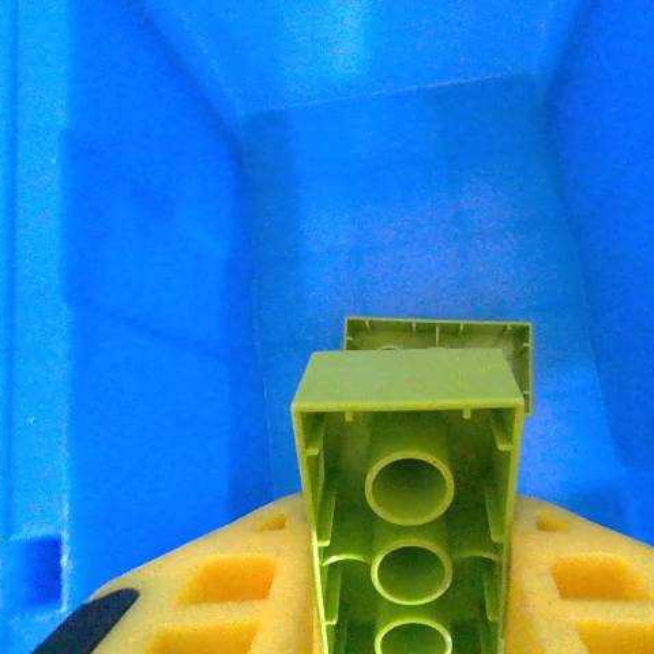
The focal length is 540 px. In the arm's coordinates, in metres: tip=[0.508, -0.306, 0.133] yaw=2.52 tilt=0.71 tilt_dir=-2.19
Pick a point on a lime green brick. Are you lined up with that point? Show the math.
Lime green brick: pixel (409, 451)
Where the gripper would land if lowered vertically: (412, 531)
Error right in the image ~ -0.001 m
Error up in the image ~ 0.013 m
Image right, in the arm's axes = (cos(yaw), sin(yaw)) = (cos(2.52), sin(2.52)) = (-0.813, 0.582)
Image up, in the arm's axes = (-sin(yaw), cos(yaw)) = (-0.582, -0.813)
Move = error right * image right + error up * image up = -0.001 * (-0.813, 0.582) + 0.013 * (-0.582, -0.813) = (-0.007, -0.011) m
Target = tip + move = (0.508, -0.306) + (-0.007, -0.011) = (0.501, -0.317) m
Length of the move = sqrt((-0.007)**2 + (-0.011)**2) = 0.013 m
Lined up (within 0.02 m)? 0.013 < 0.02, so yes
